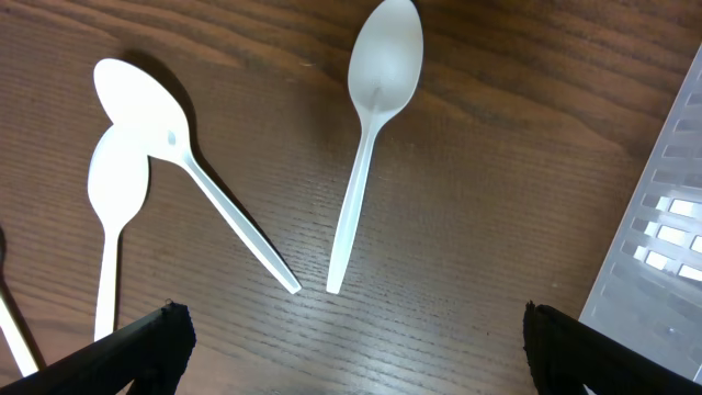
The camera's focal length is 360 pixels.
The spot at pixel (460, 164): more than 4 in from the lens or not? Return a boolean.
true
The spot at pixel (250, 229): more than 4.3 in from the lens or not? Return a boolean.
true
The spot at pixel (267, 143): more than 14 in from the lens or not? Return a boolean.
false
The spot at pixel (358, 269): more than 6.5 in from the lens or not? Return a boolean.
true
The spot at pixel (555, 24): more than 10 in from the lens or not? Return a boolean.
false
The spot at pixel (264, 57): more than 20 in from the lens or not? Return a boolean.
false
